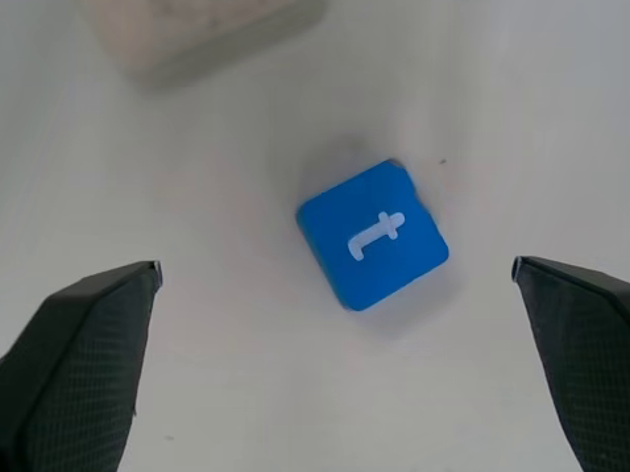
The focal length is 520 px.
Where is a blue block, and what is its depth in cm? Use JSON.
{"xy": [369, 231], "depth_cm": 14.5}
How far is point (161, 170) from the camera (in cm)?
14.8
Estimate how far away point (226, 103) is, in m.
0.153
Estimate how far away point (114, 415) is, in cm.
7.9
